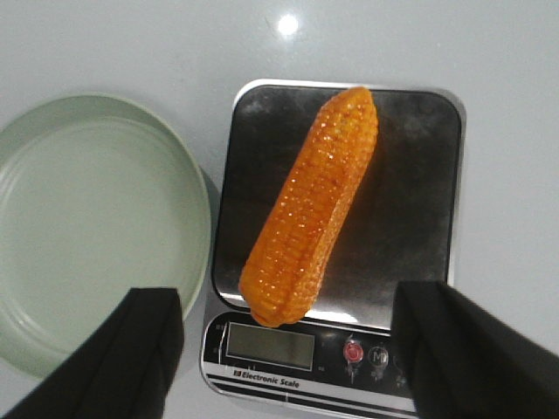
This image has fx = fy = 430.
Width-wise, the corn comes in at 38 mm.
